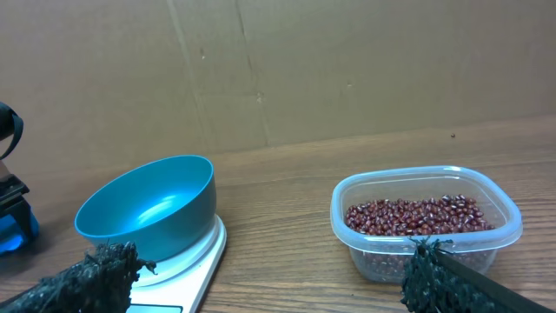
Which way is the white scale located at (167, 292) from the hand, and how far along each of the hand's axes in inches? 4.6 inches to the left, 7.4 inches down and 5.5 inches forward, relative to the hand.
How far off is the blue bowl located at (151, 209) from the hand's fingertips in inches? About 14.3 inches from the blue bowl located at (151, 209).
